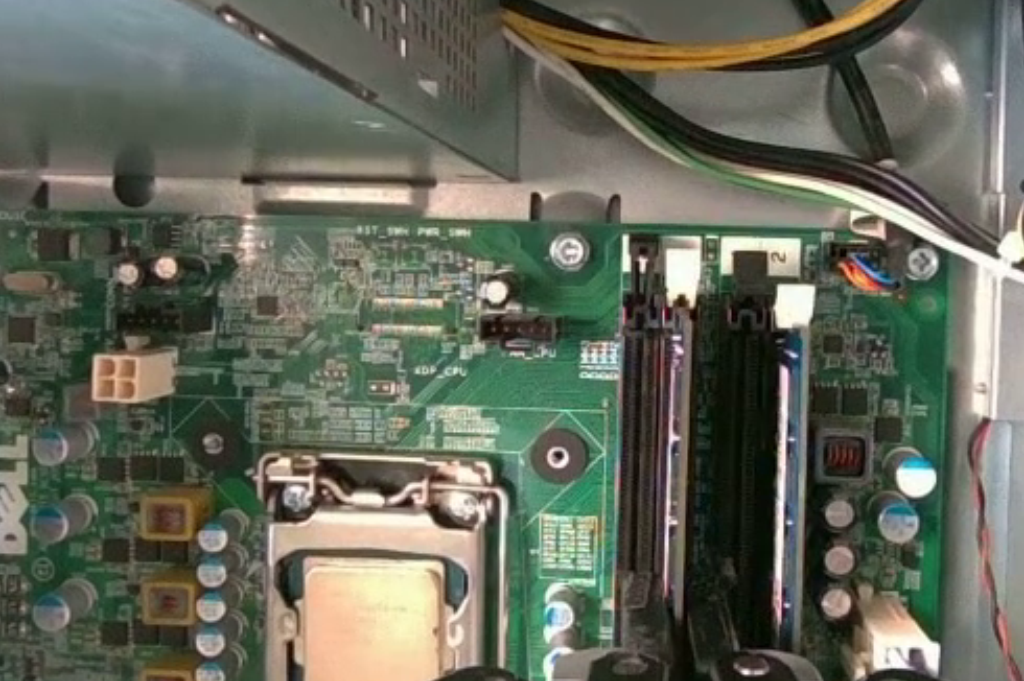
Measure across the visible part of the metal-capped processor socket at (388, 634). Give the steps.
Physical size ~ 3.0 cm
Endpoints: (300, 632), (442, 636)
Apparent size = sqrt((442 - 300)**2 + (636 - 632)**2) = 142 px
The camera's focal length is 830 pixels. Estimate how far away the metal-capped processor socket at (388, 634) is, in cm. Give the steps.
Distance = focal length * physical size / apparent size = 830 * 3.0 / 142 = 17.5 cm
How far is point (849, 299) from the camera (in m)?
0.171
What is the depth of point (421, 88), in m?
0.111
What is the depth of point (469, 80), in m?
0.138
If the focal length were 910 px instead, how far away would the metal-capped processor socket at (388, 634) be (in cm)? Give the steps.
Distance = focal length * physical size / apparent size = 910 * 3.0 / 142 = 19.2 cm
